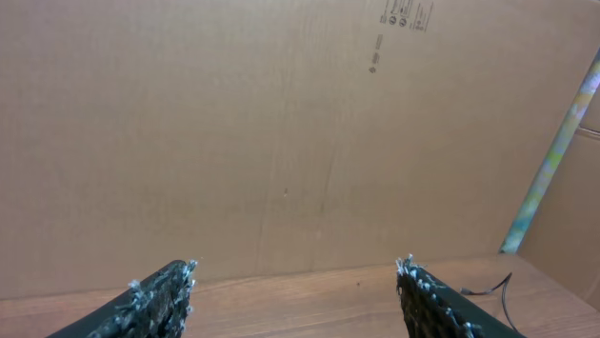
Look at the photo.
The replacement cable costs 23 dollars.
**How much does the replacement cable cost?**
The replacement cable costs 23 dollars.

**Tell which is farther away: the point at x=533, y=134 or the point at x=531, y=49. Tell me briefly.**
The point at x=533, y=134 sits farther back.

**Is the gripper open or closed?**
open

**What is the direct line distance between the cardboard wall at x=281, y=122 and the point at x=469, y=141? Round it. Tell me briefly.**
Approximately 50 cm.

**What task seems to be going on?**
unclear; the gripper isn't holding anything

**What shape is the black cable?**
thin and curved

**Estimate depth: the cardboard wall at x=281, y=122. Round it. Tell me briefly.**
About 64 cm from the camera.

